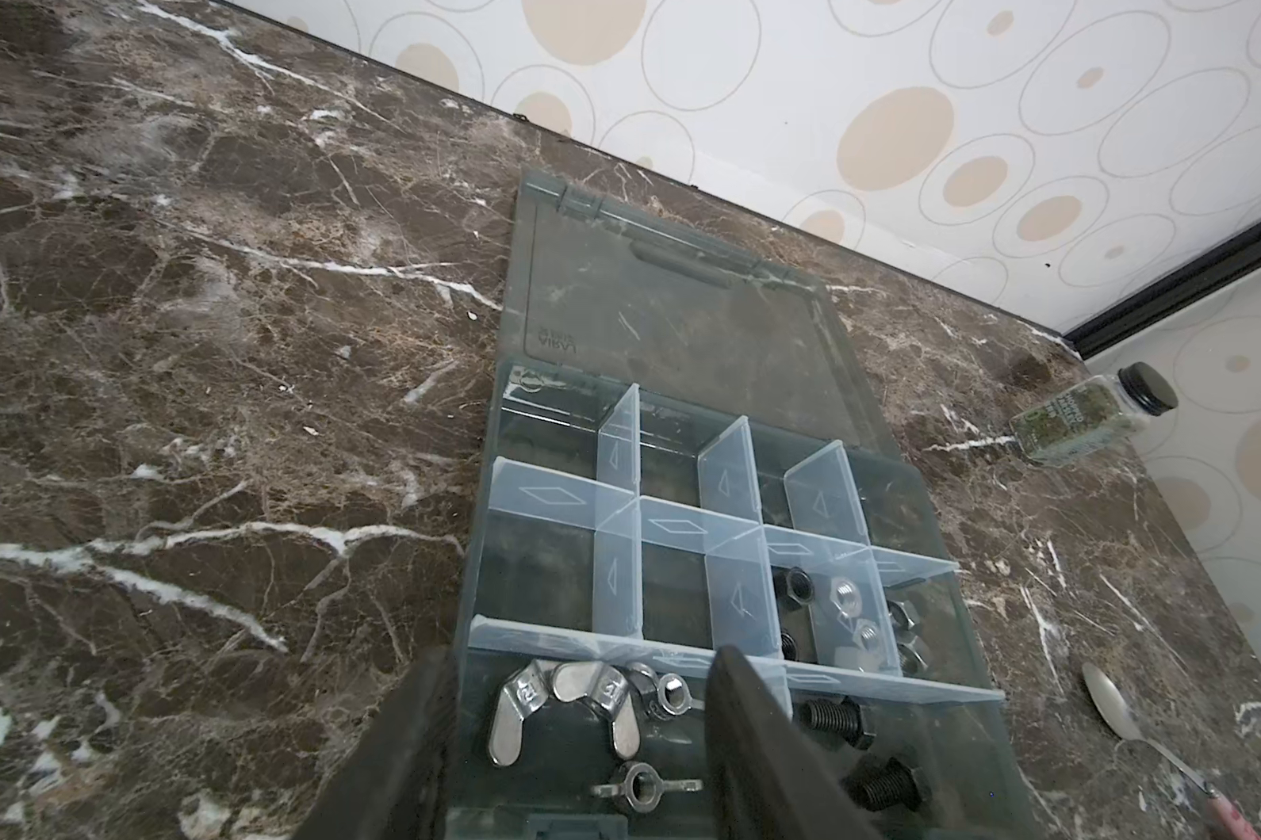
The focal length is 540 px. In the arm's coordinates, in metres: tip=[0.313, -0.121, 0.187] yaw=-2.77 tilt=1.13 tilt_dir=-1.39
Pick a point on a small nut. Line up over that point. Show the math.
Small nut: pixel (910, 621)
Where the gripper would land: (418, 749)
Gap right in the image ~ 0.283 m
Gap up in the image ~ 0.063 m
Image right, in the arm's axes = (cos(yaw), sin(yaw)) = (cos(-2.77), sin(-2.77)) = (-0.932, -0.363)
Image up, in the arm's axes = (-sin(yaw), cos(yaw)) = (0.363, -0.932)
Move = gap right * image right + gap up * image up = 0.283 * (-0.932, -0.363) + 0.063 * (0.363, -0.932) = (-0.241, -0.161) m
Goal = tip + move = (0.313, -0.121) + (-0.241, -0.161) = (0.072, -0.282) m
Distance to move = sqrt((-0.241)**2 + (-0.161)**2) = 0.290 m
Lined up before the move (within 0.02 m)? 0.290 >= 0.02, so no
